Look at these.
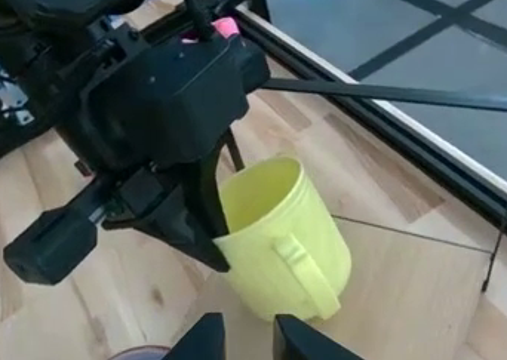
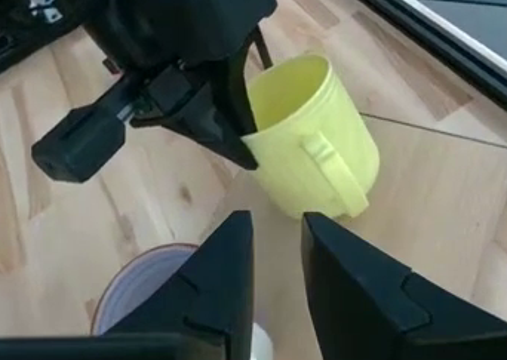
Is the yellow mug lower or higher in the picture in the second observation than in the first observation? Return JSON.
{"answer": "higher"}
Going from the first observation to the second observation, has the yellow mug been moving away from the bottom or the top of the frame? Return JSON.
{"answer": "the bottom"}
